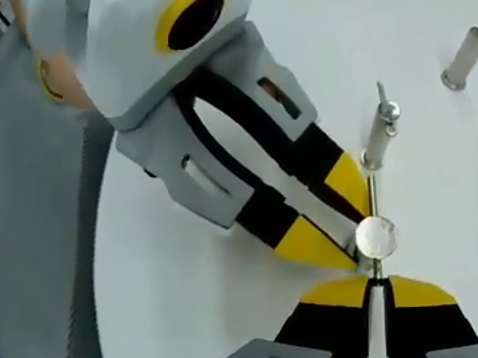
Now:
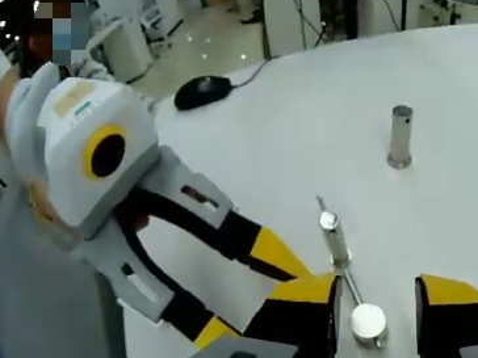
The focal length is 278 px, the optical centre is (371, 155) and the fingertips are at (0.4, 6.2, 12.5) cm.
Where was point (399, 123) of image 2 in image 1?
[472, 45]
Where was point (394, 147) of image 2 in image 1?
[455, 66]
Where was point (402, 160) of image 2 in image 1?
[456, 83]
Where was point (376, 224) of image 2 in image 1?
[417, 137]
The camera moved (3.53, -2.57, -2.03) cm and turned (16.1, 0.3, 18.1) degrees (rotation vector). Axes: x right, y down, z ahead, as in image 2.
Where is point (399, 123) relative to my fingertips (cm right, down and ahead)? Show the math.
In image 1: (472, 45)
Lens distortion: too large to triangulate
Estimated depth ≈ 25.1 cm
Right of the camera = (x - centre x) × depth / focal length = (399 - 371) × 25.1 / 278 = 2.5 cm
Down from the camera = (y - centre y) × depth / focal length = (123 - 155) × 25.1 / 278 = -2.9 cm
Offset = (right, down, depth) - fingertips = (2.5, -2.9, 25.1) - (0.4, 6.2, 12.5) = (2.1, -9.1, 12.6) cm
If I closed now, would that point be between the fingertips? no
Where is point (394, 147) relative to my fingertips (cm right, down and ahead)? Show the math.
In image 1: (455, 66)
Lens distortion: too large to triangulate
Estimated depth ≈ 27.4 cm
Right of the camera = (x - centre x) × depth / focal length = (394 - 371) × 27.4 / 278 = 2.3 cm
Down from the camera = (y - centre y) × depth / focal length = (147 - 155) × 27.4 / 278 = -0.8 cm
Offset = (right, down, depth) - fingertips = (2.3, -0.8, 27.4) - (0.4, 6.2, 12.5) = (1.9, -7.0, 14.9) cm
If I closed now, would that point be between the fingertips? no
